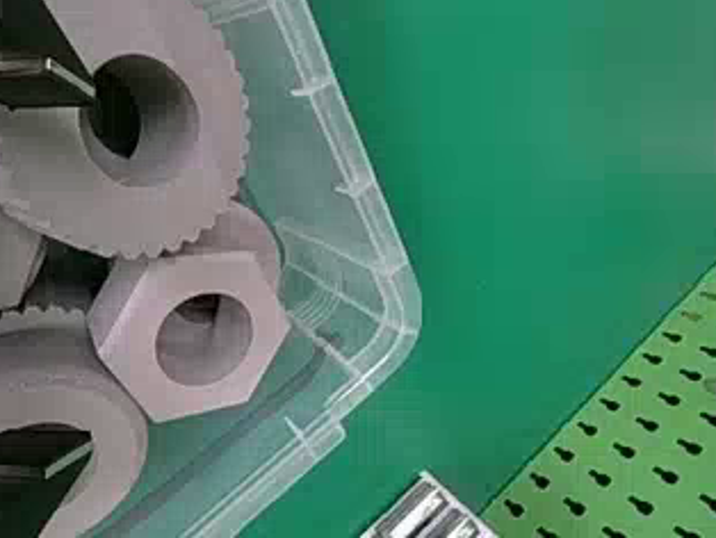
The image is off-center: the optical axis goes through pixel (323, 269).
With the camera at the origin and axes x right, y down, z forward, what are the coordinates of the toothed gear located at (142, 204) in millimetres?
(-72, -26, 195)
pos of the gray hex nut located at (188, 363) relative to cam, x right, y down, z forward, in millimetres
(-74, 52, 269)
